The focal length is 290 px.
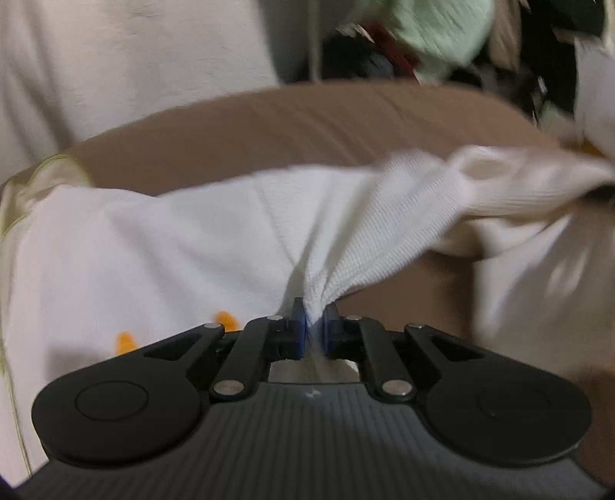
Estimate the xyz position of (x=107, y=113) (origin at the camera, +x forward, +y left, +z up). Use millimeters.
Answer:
(396, 394, 263)

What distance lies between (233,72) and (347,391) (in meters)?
0.567

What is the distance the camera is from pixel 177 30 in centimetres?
36.9

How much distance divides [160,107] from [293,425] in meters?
0.583

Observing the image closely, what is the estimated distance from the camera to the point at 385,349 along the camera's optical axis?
7.9 centimetres

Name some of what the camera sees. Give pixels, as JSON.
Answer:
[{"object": "white shirt", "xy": [162, 246]}]

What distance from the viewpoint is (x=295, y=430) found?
0.161ft

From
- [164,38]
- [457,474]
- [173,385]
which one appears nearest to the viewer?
[457,474]

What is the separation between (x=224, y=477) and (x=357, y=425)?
2.9 cm

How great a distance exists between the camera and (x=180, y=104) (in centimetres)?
46.2

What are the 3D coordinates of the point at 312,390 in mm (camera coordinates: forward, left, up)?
(62, 0, -33)

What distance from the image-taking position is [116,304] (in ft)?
0.488

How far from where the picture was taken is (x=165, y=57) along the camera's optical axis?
0.394m

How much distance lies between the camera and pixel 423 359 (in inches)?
2.87

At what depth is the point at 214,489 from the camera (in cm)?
3.5

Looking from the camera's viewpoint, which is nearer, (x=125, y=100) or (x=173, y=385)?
(x=173, y=385)

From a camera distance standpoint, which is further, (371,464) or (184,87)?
(184,87)

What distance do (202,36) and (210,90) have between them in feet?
0.378
